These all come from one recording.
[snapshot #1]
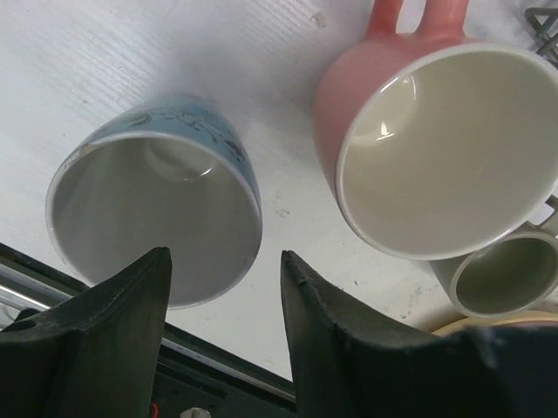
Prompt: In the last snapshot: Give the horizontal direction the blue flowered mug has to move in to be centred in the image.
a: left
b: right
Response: b

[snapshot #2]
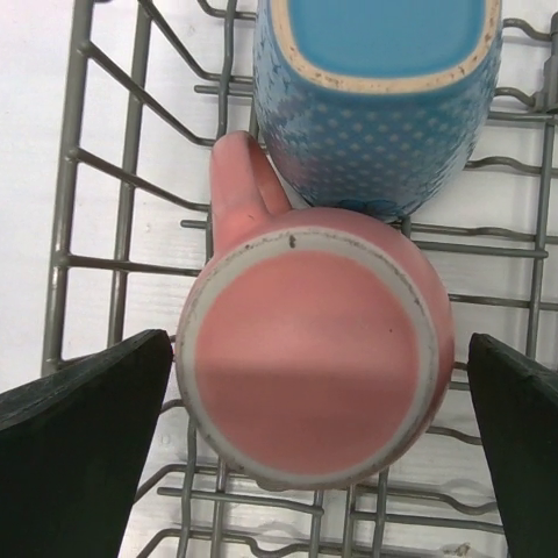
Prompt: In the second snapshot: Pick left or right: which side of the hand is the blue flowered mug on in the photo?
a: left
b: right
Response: b

